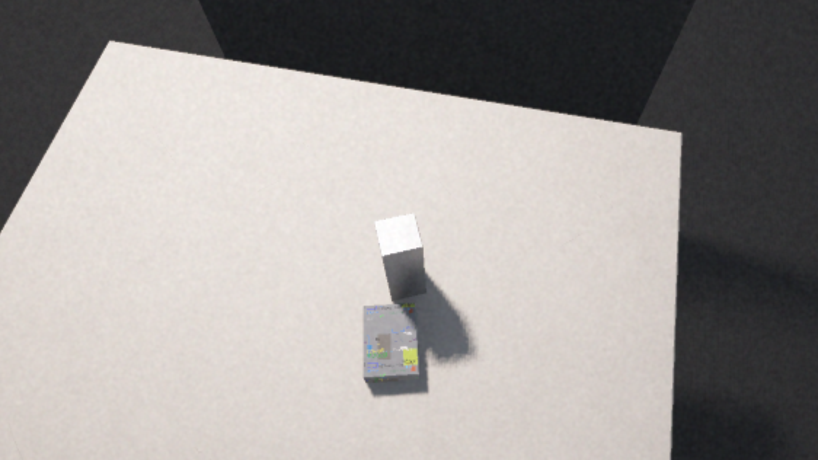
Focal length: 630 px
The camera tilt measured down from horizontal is 65 deg.
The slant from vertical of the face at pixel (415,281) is 0 deg.
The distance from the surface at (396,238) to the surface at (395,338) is 13 cm.
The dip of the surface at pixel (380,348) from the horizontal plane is 0 deg.
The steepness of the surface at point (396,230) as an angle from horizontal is 0 deg.
